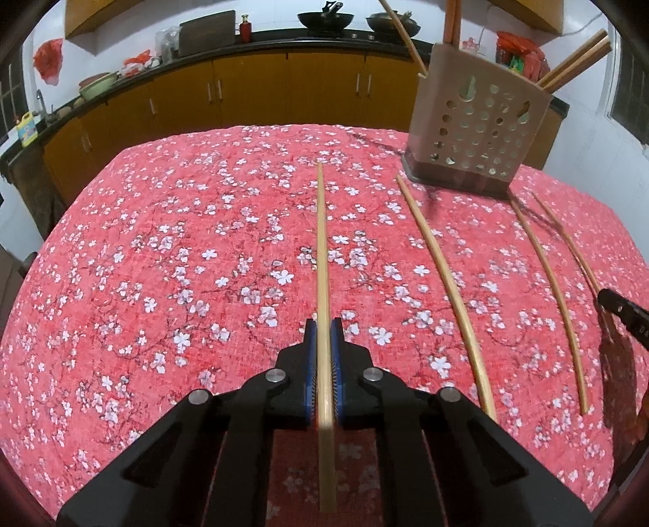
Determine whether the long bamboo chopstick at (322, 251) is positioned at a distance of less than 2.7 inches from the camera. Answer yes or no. No
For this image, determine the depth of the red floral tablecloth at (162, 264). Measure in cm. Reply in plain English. Seen from the camera, the red floral tablecloth at (162, 264) lies at a depth of 15.7 centimetres.
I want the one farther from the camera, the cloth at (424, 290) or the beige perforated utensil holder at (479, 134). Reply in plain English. Between the cloth at (424, 290) and the beige perforated utensil holder at (479, 134), the more distant from the lens is the beige perforated utensil holder.
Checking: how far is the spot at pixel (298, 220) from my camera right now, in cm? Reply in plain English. The distance from the camera to the spot at pixel (298, 220) is 18.8 centimetres.
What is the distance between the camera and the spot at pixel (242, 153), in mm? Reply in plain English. The spot at pixel (242, 153) lies at roughly 257 millimetres from the camera.
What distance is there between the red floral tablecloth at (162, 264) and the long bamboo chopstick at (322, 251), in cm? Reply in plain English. As the crow flies, the red floral tablecloth at (162, 264) to the long bamboo chopstick at (322, 251) is 11.8 centimetres.
